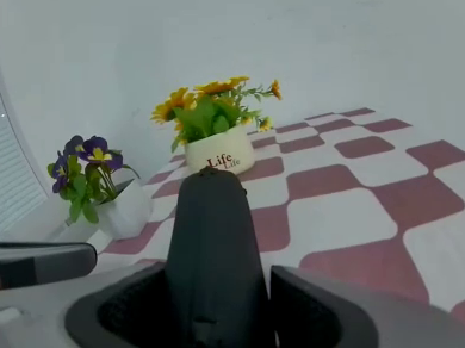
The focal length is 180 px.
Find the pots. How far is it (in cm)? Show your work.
Pixel: (221, 155)
Edge pixels: (187, 166), (250, 144)
Span in pixels = √((250 - 187)² + (166 - 144)²) = 67 px
Physical span ≈ 11.3 cm
Distance = focal length · physical span / span in pixels = 180 · 11.3 / 67 = 30.4 cm
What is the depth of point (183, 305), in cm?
7.8
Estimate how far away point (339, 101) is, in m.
0.456
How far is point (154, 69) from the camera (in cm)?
52.7
